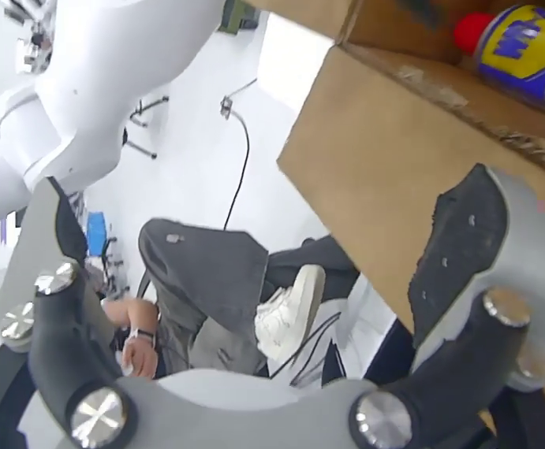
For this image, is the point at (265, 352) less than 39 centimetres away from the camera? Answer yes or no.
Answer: No.
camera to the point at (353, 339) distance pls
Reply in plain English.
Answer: Depth: 83.0 centimetres.
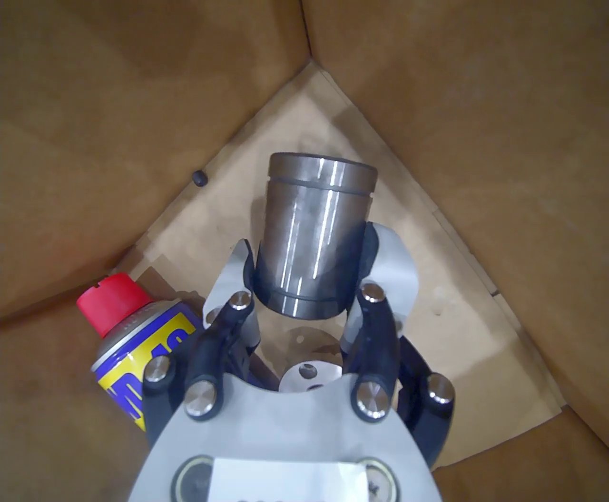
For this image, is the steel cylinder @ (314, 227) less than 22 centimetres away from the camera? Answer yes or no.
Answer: Yes.
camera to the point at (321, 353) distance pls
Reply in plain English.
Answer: Depth: 15.3 centimetres.
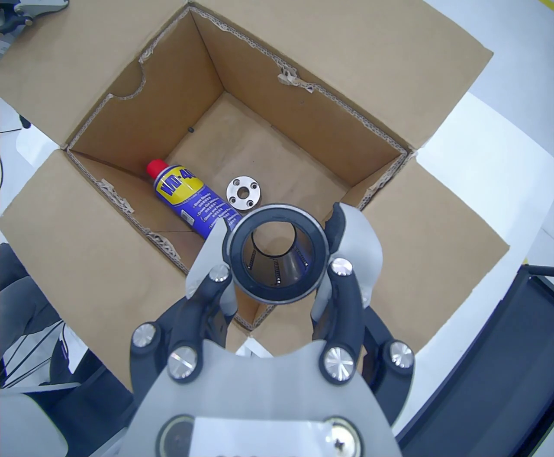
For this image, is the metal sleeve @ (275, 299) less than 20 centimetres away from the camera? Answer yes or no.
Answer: Yes.
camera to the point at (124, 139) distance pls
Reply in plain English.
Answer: Depth: 26.5 centimetres.
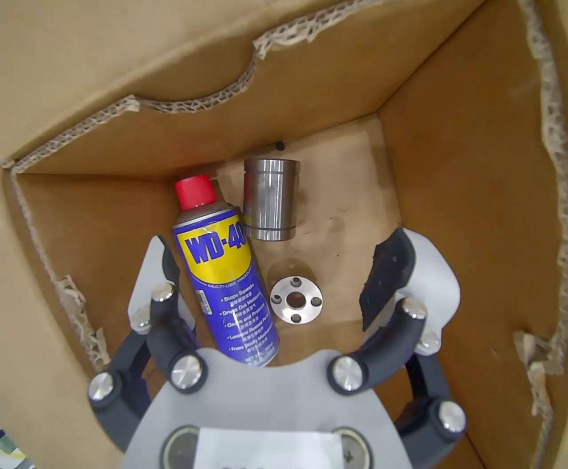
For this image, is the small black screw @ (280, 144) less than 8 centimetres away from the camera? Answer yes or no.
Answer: No.
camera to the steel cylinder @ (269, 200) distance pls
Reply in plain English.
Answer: Depth: 17.7 centimetres.
